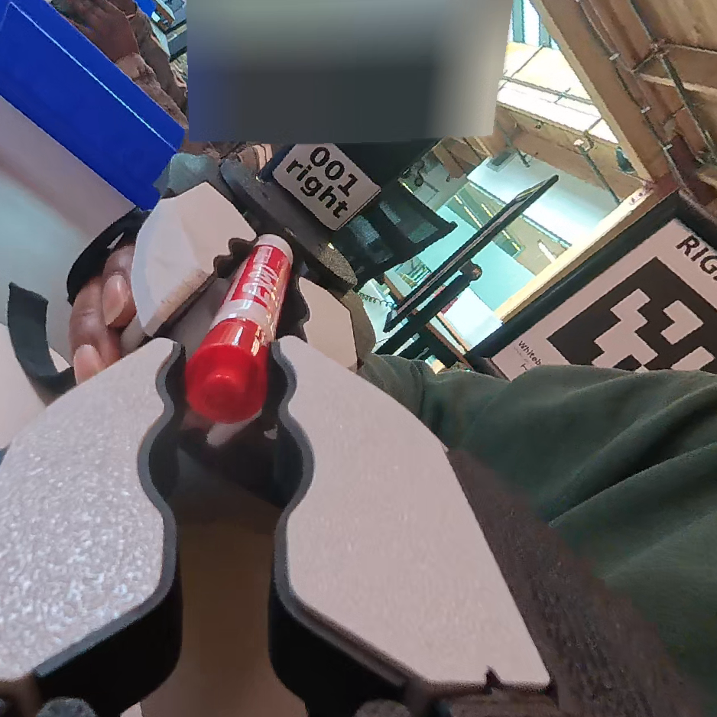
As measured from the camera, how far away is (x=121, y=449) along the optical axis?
0.088 m

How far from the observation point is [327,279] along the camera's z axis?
0.813 ft

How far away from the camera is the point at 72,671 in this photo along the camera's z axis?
0.190 ft

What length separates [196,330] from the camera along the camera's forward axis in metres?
0.172

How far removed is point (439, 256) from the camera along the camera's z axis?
10.129ft

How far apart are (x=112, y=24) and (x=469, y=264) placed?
676 millimetres

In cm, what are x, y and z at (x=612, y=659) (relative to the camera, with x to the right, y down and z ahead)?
(2.6, 3.3, 7.1)

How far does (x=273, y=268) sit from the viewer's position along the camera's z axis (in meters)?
0.190

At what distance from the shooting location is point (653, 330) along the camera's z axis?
831 millimetres

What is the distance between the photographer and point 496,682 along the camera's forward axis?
67 mm

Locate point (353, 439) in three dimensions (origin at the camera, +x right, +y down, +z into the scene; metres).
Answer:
(-0.002, 0.013, 0.099)

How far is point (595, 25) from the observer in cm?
542.2

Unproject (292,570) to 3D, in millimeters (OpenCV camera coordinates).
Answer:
(-9, 26, 74)
